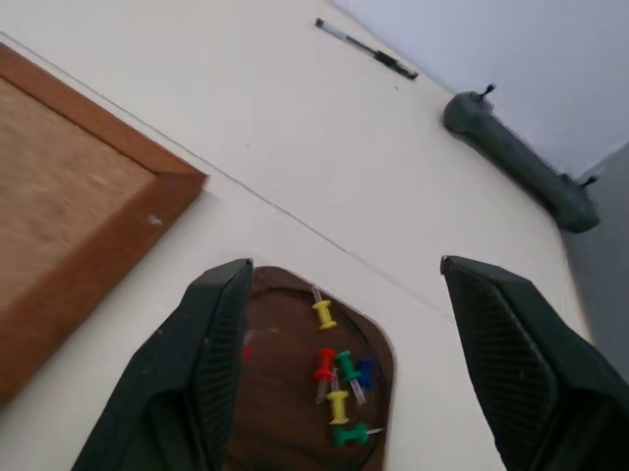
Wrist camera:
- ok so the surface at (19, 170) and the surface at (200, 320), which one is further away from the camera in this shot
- The surface at (19, 170).
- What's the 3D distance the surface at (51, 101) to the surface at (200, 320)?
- 17.2 centimetres.
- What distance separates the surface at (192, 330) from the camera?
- 6.7 centimetres.
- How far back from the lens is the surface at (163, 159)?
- 19.4 centimetres.
